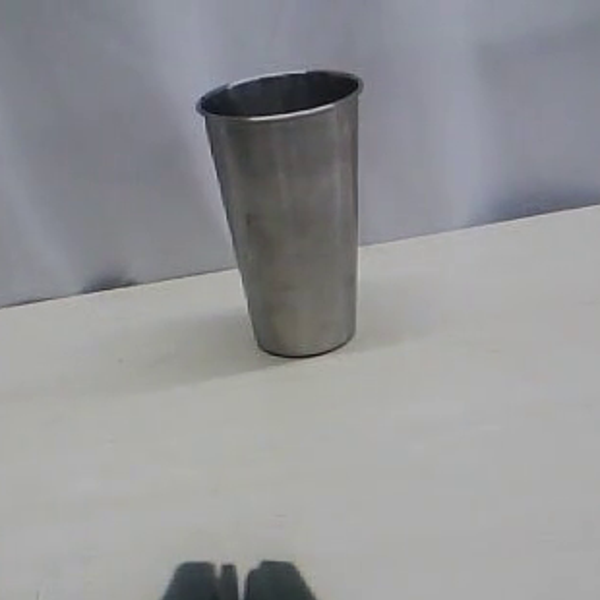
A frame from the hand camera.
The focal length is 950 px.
open gripper how much for the cup at (293, 211) in centimetres? Roughly is fine. 7 centimeters
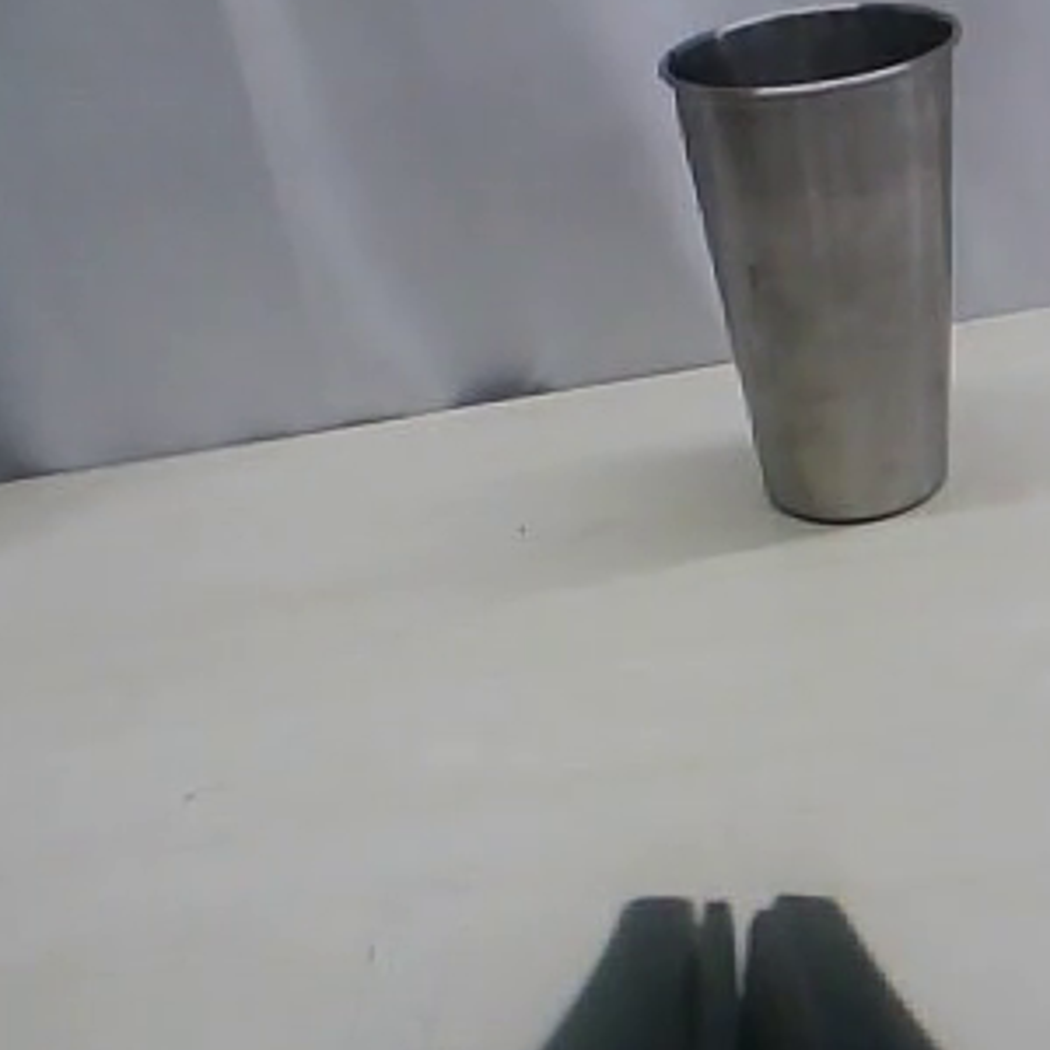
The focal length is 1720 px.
open gripper how much for the metal cup at (834, 264) in centimetres? Roughly is fine. 7 centimeters
